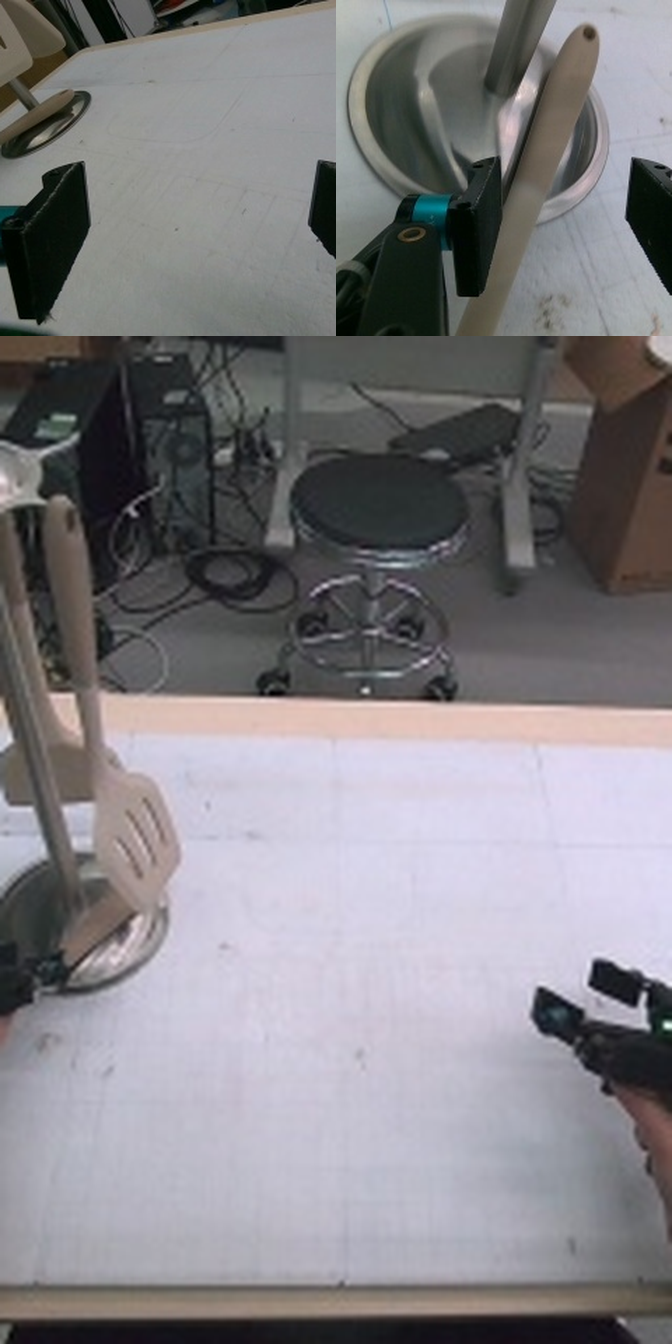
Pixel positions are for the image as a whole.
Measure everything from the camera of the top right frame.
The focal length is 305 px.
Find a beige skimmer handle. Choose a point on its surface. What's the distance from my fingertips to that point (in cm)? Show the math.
Where the fingertips would meet: pixel (562, 187), depth: about 11.4 cm
Beige skimmer handle: pixel (548, 140), depth: about 15.2 cm
Forward = object depth - fingertip depth = 15.2 - 11.4 = 3.8 cm
Right of the fingertips: about -0.4 cm
Down from the fingertips: about -2.1 cm
Straight-line distance = sqrt(forward^2 + right^2 + down^2) = sqrt(3.8^2 + (-0.4)^2 + (-2.1)^2) = 4.4 cm
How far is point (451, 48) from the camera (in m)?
0.186
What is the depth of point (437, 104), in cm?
16.3
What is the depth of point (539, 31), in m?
0.130
